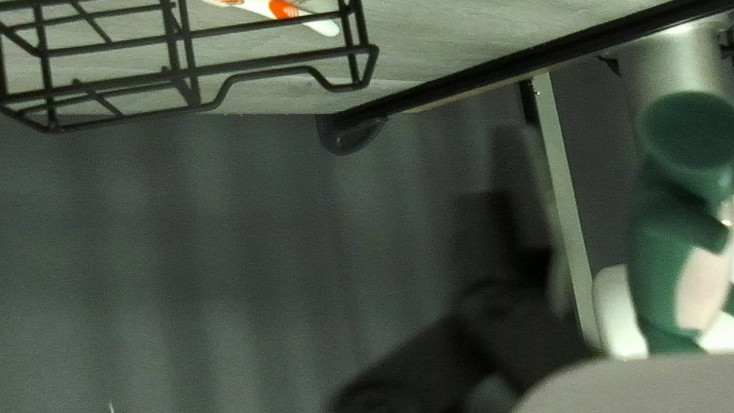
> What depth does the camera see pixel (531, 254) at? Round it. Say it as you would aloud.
twelve centimetres
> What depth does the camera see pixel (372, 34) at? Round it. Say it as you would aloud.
sixty-four centimetres
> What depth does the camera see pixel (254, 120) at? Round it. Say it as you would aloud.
ninety-six centimetres
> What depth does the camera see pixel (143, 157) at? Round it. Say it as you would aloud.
eighty-eight centimetres
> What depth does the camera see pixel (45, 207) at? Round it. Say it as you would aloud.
eighty-two centimetres
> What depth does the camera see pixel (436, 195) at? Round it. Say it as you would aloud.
one hundred eleven centimetres
